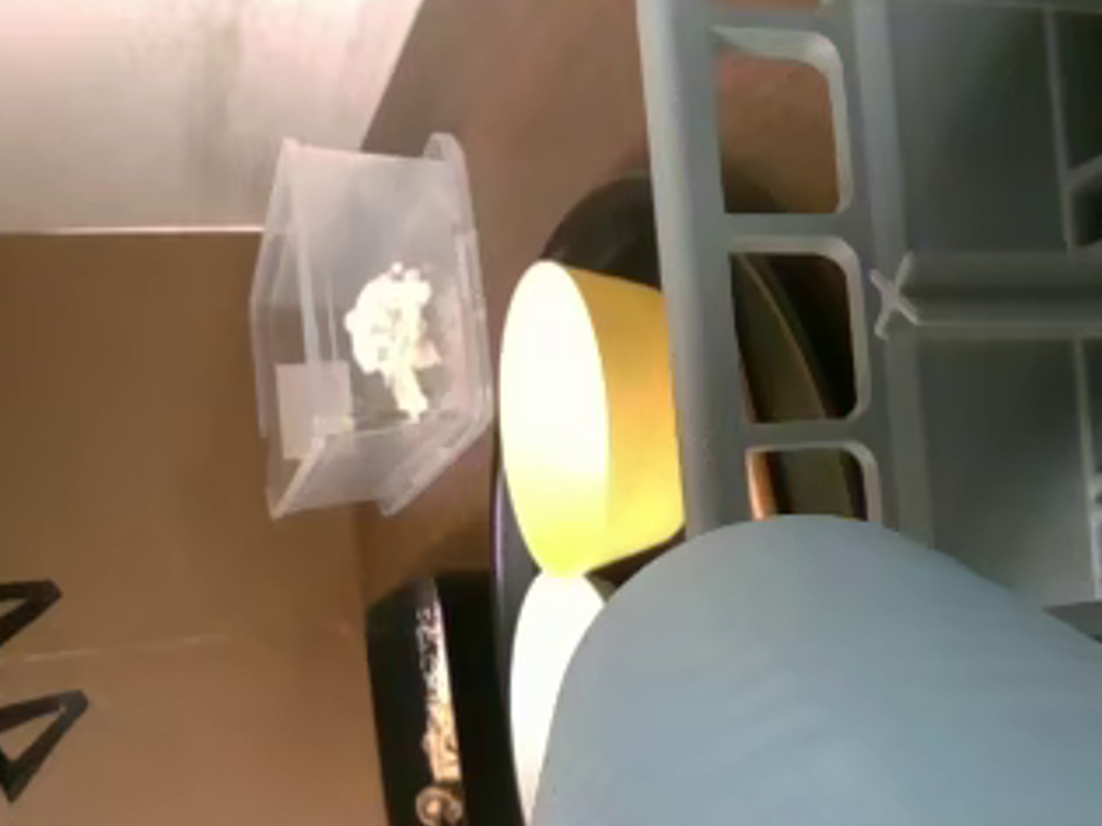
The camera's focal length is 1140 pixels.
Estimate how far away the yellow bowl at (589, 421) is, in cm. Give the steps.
Actual span ≈ 10.5 cm
Opposite edges: (574, 271), (599, 564)
Apparent span = √((599 - 574)² + (564 - 271)²) = 294 px
Depth = focal length · actual span / apparent span = 1140 · 10.5 / 294 = 40.7 cm
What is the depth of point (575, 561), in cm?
43.5
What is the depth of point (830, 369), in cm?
33.5
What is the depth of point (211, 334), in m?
1.12
